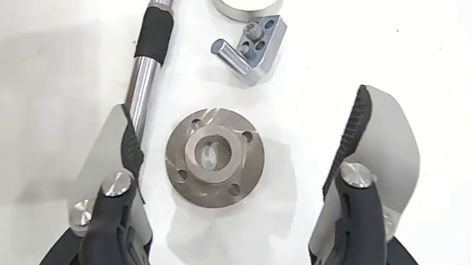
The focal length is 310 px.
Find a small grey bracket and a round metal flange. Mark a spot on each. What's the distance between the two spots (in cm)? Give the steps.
Small grey bracket: at (252, 57), depth ≈ 18.2 cm
Round metal flange: at (215, 155), depth ≈ 17.3 cm
Difference in the image plane ≈ 5.9 cm
Depth difference = 18.2 - 17.3 = 0.9 cm
Total distance = sqrt(difference in the image plane^2 + depth difference^2) = sqrt(5.9^2 + 0.9^2) = 6.0 cm
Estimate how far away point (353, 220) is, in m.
0.069
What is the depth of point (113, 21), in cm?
20.7
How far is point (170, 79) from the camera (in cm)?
19.4
